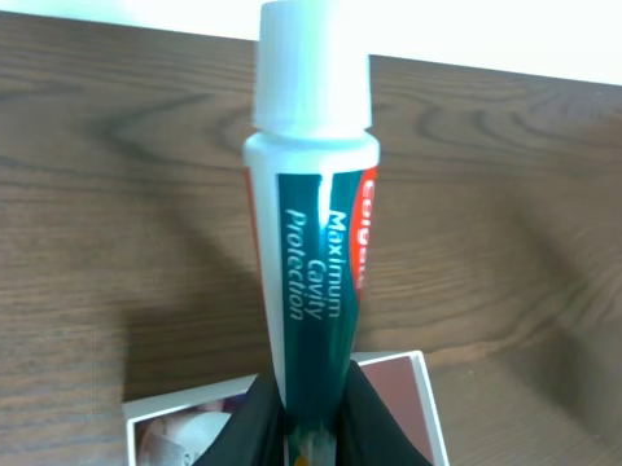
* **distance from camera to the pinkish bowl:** Not in the image
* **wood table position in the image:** <38, 194>
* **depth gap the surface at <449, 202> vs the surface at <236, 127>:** 0.087m
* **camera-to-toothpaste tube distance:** 0.062m
